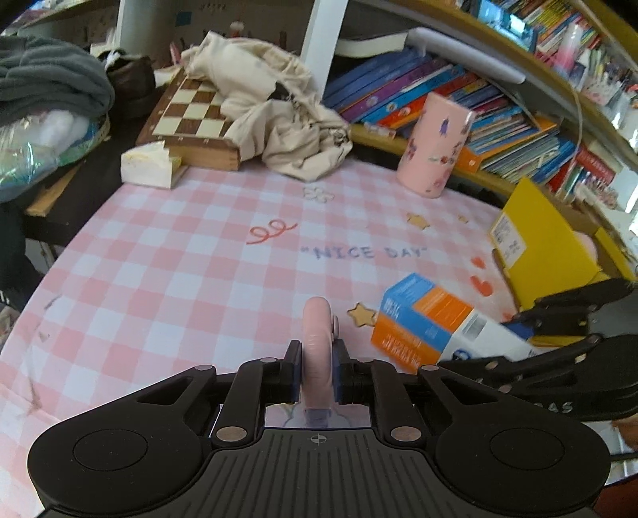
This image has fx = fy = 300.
<question>From this vantage point, how far off is the surface at x=148, y=414, in meters? Answer in a sentence.</question>
<answer>That's 0.060 m.</answer>
<question>Determine the additional camera distance of the surface at x=223, y=27 over the surface at x=452, y=234. Measure in meters. Answer in a sentence.</question>
<answer>It's 0.124 m farther away.</answer>
<question>How far away from the viewer does the surface at x=371, y=237 sit, in meters? Answer in a sentence.</question>
<answer>The camera is 0.336 m from the surface at x=371, y=237.</answer>
<question>How far away does the surface at x=339, y=356 sit from the point where this was shot, in meters? Tell me briefly.</question>
<answer>Looks like 0.118 m.</answer>
<question>In this image, which is closer: the surface at x=394, y=142 or the surface at x=318, y=299? Answer in a sentence.</question>
<answer>The surface at x=318, y=299 is nearer the lens.</answer>
<question>How far is the surface at x=371, y=237 to the surface at x=318, y=299, in meters? Tell me briefly.</question>
<answer>About 0.188 m.</answer>
<question>How far is the surface at x=148, y=414 away from the surface at x=223, y=27, in meters? Tell me briefly.</question>
<answer>About 0.818 m apart.</answer>
